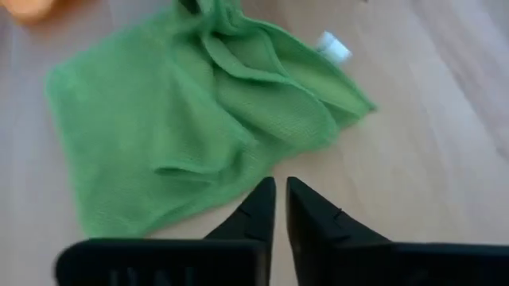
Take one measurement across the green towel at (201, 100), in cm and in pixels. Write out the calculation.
Real size ≈ 17.6 cm
Endpoints: (70, 173), (303, 45)
Apparent size = √((303 − 70)² + (173 − 45)²) = 266 px
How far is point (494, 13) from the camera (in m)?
0.184
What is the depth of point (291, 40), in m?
0.162
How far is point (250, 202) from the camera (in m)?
0.079
